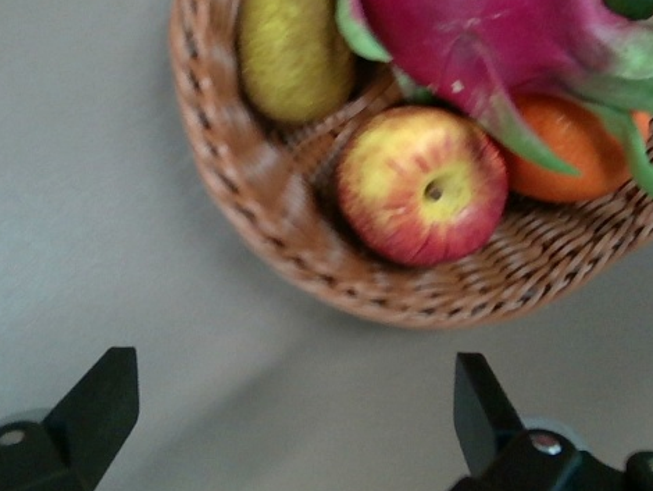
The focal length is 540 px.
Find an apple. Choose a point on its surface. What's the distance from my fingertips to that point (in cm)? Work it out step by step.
Where the fingertips would meet: at (297, 383), depth ≈ 16.4 cm
Apple: at (421, 187), depth ≈ 22.2 cm
Forward = object depth - fingertip depth = 22.2 - 16.4 = 5.8 cm
Right of the fingertips ≈ 4.8 cm
Down from the fingertips ≈ -5.9 cm
Distance = √(forward² + right² + down²) = √(5.8² + 4.8² + (-5.9)²) = 9.6 cm
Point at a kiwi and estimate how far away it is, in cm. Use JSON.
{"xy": [292, 43], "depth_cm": 21.8}
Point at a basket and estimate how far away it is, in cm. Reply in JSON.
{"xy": [248, 189], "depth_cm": 21.8}
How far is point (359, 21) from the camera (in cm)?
20.3
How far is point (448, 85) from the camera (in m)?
0.214
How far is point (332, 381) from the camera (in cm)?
29.8
